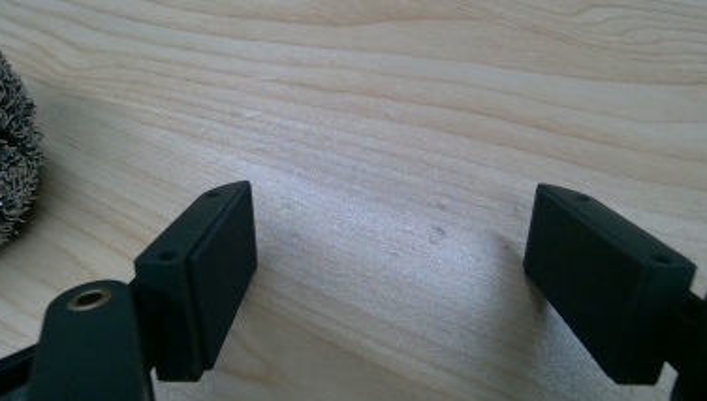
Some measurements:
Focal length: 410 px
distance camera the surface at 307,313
9.8 centimetres.
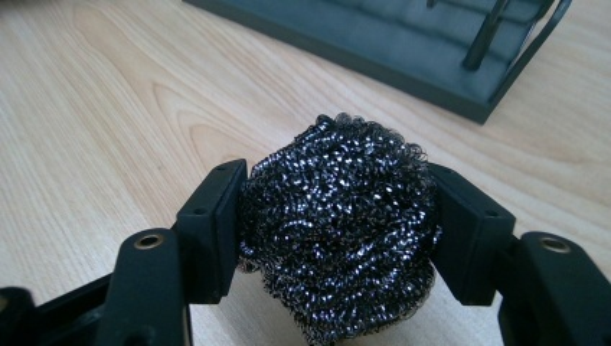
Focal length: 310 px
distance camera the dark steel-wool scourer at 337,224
7.5 centimetres.
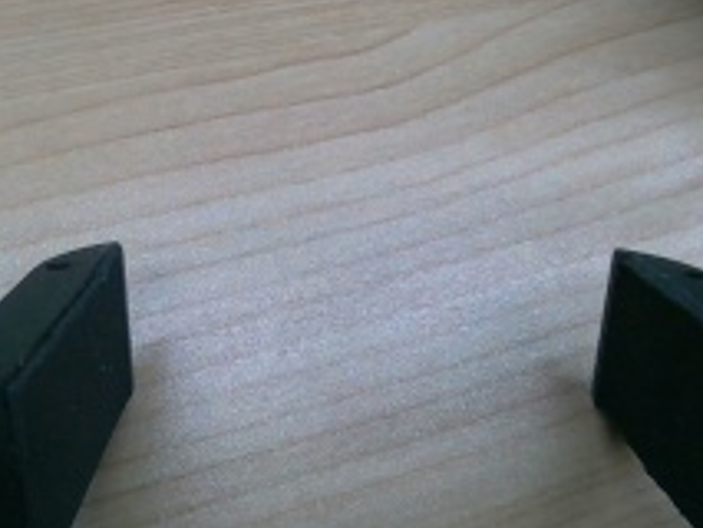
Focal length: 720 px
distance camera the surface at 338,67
13.6 centimetres.
